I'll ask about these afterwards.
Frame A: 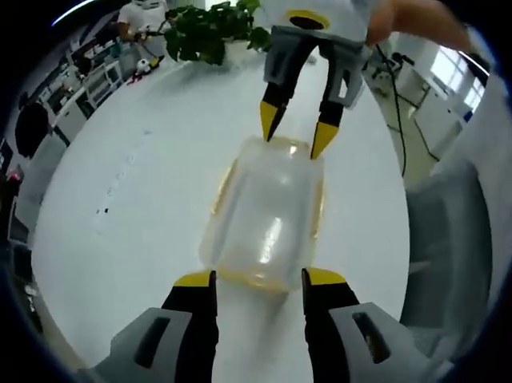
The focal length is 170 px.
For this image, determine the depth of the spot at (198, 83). ~42.3 cm
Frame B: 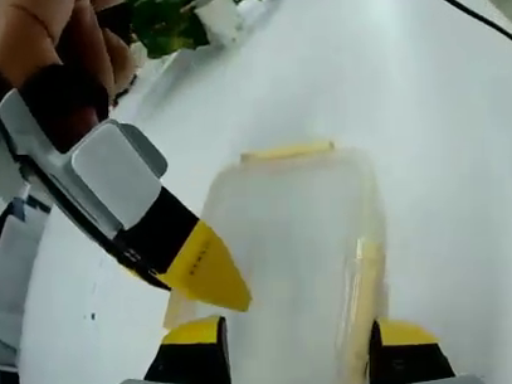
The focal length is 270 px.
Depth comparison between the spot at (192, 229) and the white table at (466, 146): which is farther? The white table at (466, 146)
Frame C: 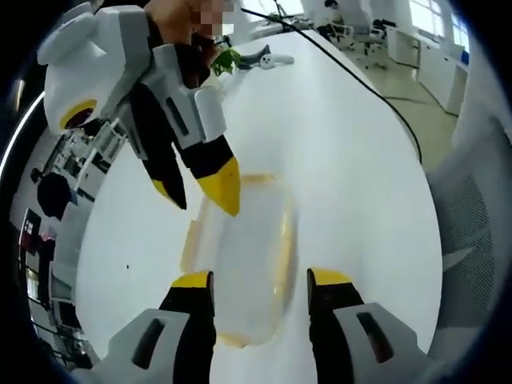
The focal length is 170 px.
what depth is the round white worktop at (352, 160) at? ~23.9 cm
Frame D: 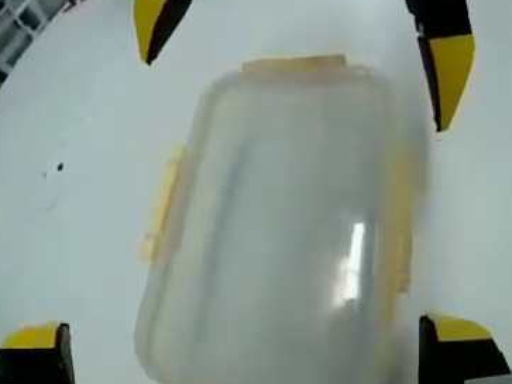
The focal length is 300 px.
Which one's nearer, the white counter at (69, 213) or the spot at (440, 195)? The spot at (440, 195)
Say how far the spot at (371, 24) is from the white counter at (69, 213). ~36.2 cm
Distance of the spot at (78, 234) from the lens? ~24.5 cm
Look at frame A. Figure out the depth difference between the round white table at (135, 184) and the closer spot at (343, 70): ~15.8 cm
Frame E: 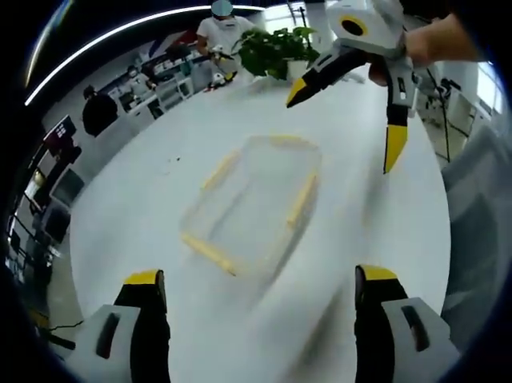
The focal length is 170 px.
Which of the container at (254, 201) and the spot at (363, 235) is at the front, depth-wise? The spot at (363, 235)
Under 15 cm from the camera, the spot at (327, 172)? No
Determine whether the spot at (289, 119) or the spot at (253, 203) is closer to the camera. The spot at (253, 203)
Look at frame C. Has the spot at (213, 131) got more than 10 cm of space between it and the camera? No
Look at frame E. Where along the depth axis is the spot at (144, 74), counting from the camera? ~234.1 cm
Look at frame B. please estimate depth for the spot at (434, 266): ~14.1 cm
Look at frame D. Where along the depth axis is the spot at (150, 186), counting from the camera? ~24.2 cm
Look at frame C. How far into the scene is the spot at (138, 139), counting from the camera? ~11.4 cm
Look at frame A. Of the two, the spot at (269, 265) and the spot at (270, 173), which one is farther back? The spot at (270, 173)
